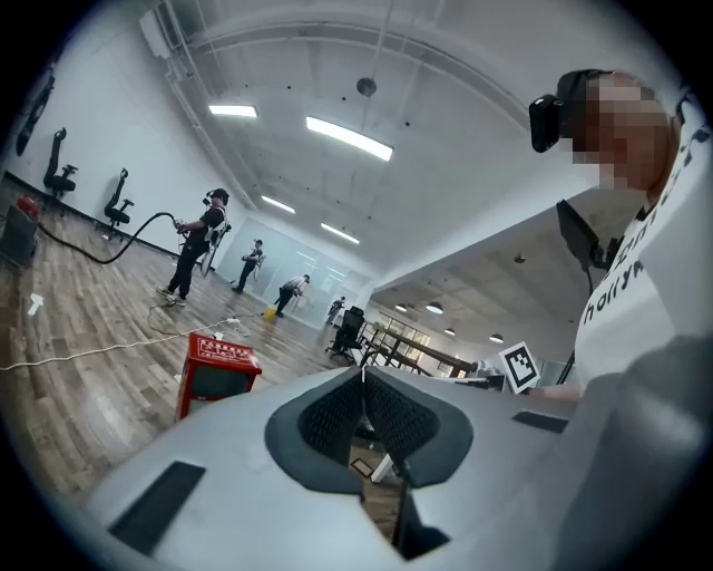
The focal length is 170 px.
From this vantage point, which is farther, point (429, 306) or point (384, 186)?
point (429, 306)

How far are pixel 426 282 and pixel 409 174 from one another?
4.074 meters

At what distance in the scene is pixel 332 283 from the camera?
5644 mm

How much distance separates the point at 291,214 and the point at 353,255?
285.7 cm

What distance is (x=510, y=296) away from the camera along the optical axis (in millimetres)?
4409

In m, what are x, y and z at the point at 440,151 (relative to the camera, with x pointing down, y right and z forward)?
(-2.151, 1.269, 2.122)

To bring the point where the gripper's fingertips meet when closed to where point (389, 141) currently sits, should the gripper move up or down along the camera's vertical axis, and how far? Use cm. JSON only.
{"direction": "up", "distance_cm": 254.5}

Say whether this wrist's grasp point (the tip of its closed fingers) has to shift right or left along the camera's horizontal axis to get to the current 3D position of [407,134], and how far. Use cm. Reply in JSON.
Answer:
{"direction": "right", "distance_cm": 73.0}

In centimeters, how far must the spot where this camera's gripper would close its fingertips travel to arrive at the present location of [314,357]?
305.2

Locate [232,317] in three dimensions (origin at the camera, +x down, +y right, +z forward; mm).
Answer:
(529, -2146, 2388)

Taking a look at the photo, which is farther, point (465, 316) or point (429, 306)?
point (465, 316)

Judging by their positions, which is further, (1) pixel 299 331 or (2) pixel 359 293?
(2) pixel 359 293

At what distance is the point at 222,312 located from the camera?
2.312m

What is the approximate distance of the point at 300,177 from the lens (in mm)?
4315

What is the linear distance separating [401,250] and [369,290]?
5.776 feet

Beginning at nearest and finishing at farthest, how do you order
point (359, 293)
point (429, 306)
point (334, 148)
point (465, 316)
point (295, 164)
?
1. point (334, 148)
2. point (295, 164)
3. point (429, 306)
4. point (359, 293)
5. point (465, 316)

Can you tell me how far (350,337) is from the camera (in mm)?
3575

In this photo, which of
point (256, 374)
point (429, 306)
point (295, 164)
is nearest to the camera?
point (256, 374)

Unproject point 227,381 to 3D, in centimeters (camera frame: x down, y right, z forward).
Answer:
(46.6, -64.4, 62.3)

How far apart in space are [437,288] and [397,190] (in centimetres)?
419.0

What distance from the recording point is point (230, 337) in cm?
176.9

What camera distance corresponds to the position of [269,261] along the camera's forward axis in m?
5.362

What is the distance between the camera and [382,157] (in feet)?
5.928

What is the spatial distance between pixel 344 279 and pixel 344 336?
265.4 centimetres

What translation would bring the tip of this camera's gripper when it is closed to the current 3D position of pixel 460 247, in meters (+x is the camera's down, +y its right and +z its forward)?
(-0.522, 1.198, 1.737)

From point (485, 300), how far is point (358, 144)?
638.9 centimetres

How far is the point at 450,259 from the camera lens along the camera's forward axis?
82.87 inches
